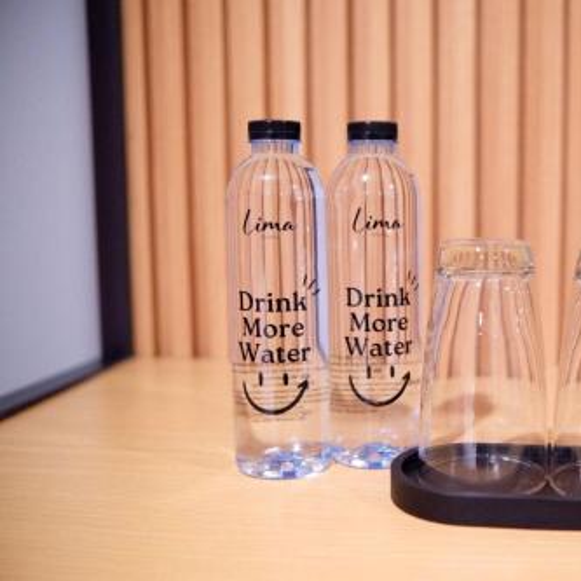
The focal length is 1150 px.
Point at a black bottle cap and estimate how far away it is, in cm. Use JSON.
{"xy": [273, 129], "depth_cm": 72.0}
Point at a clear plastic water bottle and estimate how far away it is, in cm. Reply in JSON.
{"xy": [276, 309], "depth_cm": 73.1}
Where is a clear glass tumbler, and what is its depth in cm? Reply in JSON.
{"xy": [484, 372], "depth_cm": 71.4}
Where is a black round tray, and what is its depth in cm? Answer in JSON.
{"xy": [555, 505], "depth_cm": 65.0}
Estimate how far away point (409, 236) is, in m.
0.795
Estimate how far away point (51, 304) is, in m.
0.932
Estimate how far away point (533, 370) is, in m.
0.704
